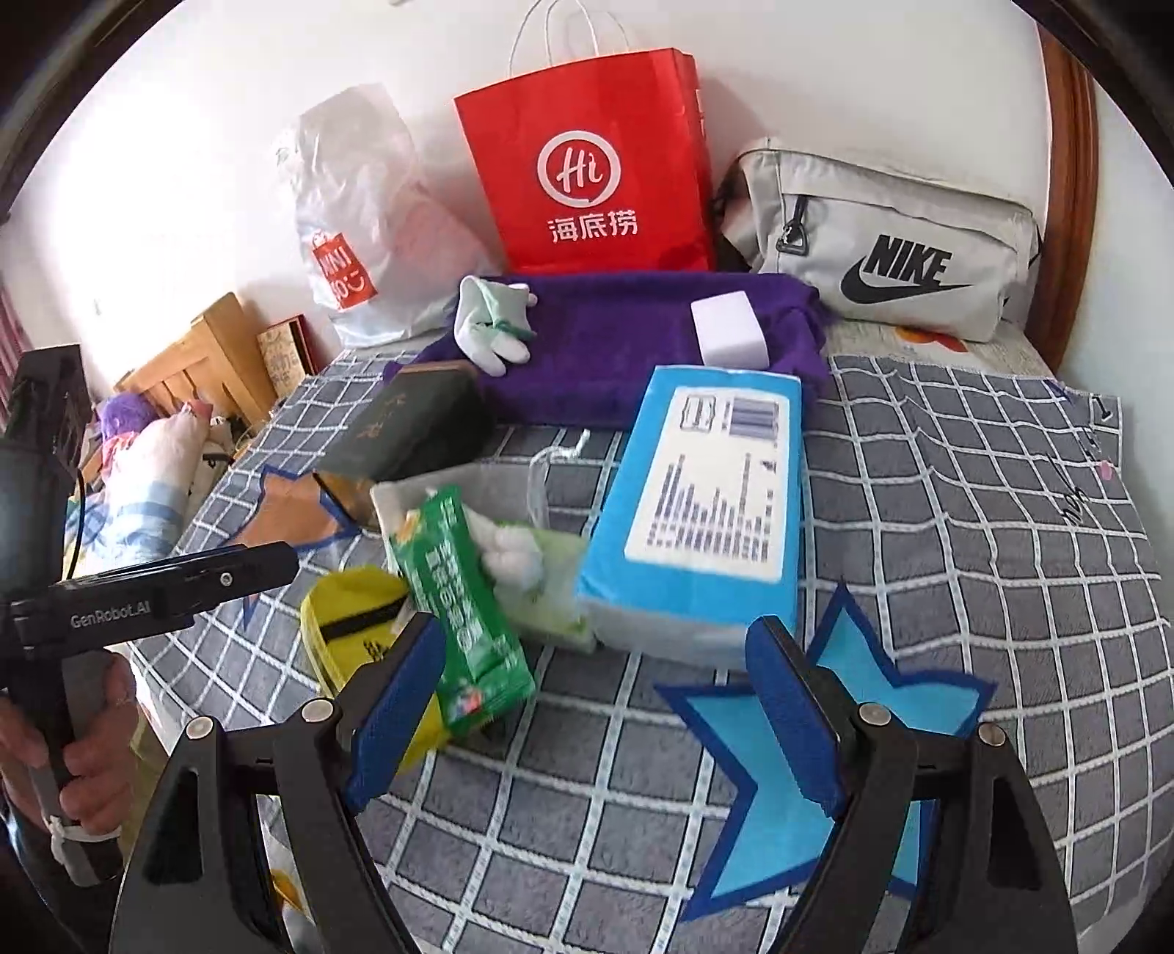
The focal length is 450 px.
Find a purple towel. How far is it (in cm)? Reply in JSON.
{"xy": [646, 331], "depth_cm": 39.8}
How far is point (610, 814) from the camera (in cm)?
16.1
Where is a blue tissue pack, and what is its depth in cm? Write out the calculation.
Position in the image: (705, 507)
Edges: (603, 509), (799, 524)
Size in pixels = √((799 − 603)² + (524 − 509)²) = 197 px
Actual size ≈ 8.6 cm
Distance from the camera = focal length × actual size ÷ size in pixels = 450 × 8.6 ÷ 197 = 19.6 cm
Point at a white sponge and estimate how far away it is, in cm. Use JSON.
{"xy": [727, 331], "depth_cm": 32.0}
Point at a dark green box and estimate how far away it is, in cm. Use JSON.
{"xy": [412, 430], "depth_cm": 27.0}
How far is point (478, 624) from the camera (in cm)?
19.2
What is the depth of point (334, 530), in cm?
31.1
